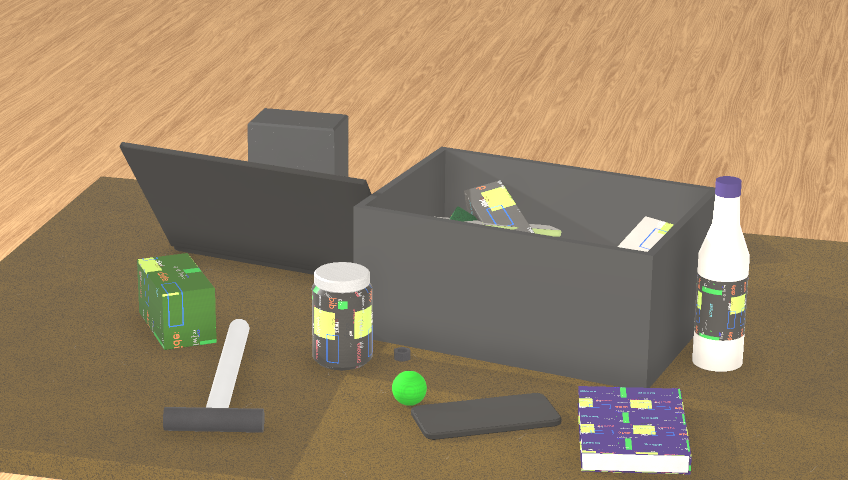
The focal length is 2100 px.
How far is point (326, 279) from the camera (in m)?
2.461
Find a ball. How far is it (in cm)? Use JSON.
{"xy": [409, 388], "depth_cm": 238.4}
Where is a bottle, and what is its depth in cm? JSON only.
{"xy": [722, 284], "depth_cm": 246.4}
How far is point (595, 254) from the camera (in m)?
2.417
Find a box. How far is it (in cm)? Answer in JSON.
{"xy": [176, 301], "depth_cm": 253.2}
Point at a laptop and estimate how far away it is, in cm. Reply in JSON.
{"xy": [248, 208], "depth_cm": 270.9}
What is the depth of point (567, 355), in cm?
247.5
